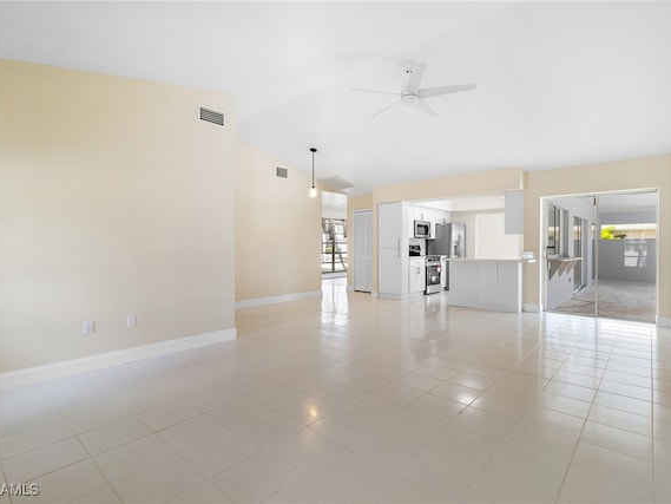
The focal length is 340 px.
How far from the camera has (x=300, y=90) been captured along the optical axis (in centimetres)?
445

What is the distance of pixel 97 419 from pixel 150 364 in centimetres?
121

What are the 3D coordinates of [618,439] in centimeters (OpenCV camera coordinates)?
(176, 117, 213)

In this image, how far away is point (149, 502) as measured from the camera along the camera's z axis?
1.62m

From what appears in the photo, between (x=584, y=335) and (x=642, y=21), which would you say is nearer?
(x=642, y=21)

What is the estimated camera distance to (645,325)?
5.28m

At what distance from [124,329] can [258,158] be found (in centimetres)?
440

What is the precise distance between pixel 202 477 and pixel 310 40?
3.56 metres

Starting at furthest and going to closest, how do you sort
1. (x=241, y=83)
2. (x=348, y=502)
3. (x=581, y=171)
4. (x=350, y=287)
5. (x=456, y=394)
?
(x=350, y=287), (x=581, y=171), (x=241, y=83), (x=456, y=394), (x=348, y=502)

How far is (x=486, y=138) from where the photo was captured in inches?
210

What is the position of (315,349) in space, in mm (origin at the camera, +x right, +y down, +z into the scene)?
(-236, 1159, 4054)

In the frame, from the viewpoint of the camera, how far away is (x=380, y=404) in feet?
8.61

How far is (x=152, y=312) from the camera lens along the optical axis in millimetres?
3884

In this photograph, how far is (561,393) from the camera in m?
2.82

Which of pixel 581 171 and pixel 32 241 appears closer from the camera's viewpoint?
pixel 32 241

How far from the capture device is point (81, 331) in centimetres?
339

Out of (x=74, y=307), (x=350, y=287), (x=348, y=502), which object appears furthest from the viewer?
(x=350, y=287)

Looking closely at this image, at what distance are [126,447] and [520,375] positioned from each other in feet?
10.5

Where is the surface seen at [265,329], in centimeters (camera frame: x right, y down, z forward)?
(-103, 115, 508)

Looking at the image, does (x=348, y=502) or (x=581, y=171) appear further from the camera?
(x=581, y=171)

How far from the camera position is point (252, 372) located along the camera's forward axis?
10.9 feet

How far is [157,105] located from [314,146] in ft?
10.4

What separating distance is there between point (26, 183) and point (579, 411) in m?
4.93
